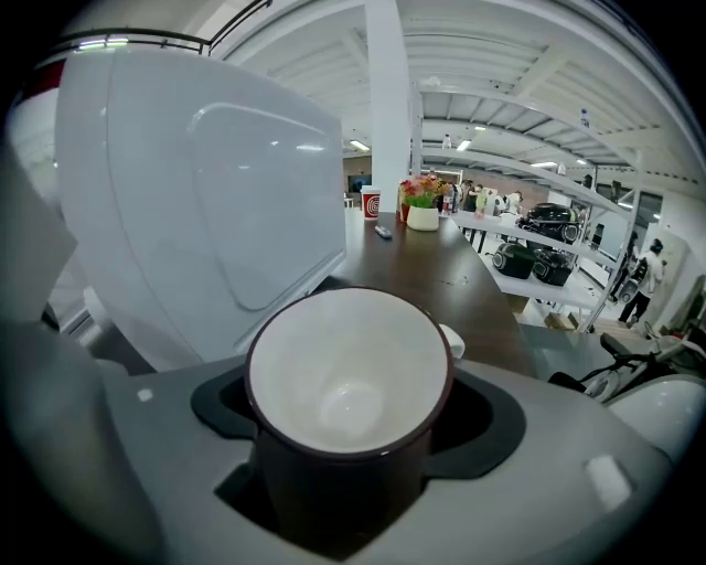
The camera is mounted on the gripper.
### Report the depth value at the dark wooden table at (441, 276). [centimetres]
26.0

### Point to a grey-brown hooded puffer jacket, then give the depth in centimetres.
No grey-brown hooded puffer jacket in this image.

